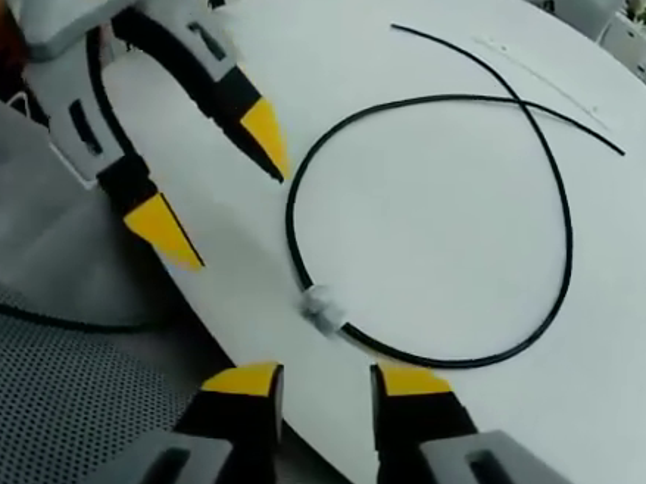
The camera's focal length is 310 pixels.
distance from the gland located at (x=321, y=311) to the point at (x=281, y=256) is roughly 5.8 centimetres
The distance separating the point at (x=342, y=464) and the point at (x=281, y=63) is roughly 42.9 centimetres.
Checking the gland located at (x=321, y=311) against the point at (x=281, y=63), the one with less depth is the gland located at (x=321, y=311).
